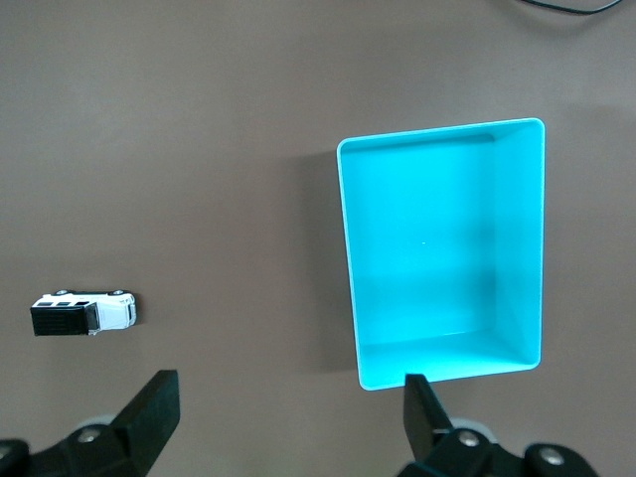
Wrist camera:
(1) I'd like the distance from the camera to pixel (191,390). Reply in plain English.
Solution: It's roughly 60.2 cm from the lens.
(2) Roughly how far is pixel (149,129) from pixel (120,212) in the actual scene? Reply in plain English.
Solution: My estimate is 12.3 cm.
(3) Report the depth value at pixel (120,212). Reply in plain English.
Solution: 53.9 cm or so.
